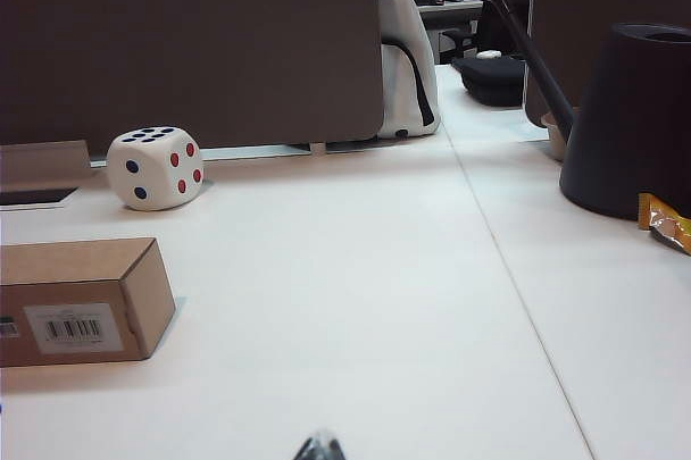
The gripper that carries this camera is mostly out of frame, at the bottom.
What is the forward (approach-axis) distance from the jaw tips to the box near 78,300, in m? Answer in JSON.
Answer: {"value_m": 0.208}
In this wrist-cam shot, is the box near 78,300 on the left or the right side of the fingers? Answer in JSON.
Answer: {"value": "left"}
